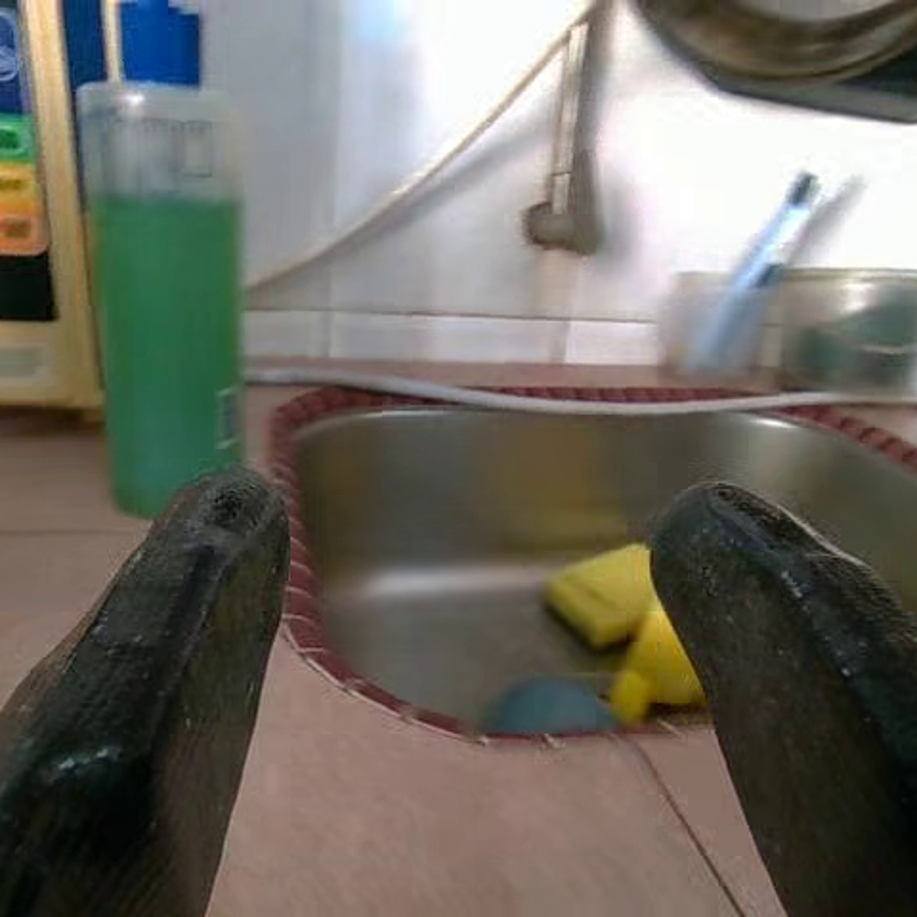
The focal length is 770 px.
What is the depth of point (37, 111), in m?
0.336
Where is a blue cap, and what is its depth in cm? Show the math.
Pixel: (159, 46)
Edges: (121, 42), (199, 42)
Size in pixels = 199 - 121 = 78 px
True size ≈ 2.8 cm
Distance from the camera = focal length * true size / size in pixels = 770 * 2.8 / 78 = 27.6 cm
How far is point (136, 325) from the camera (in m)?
0.305
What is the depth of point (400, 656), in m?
0.521
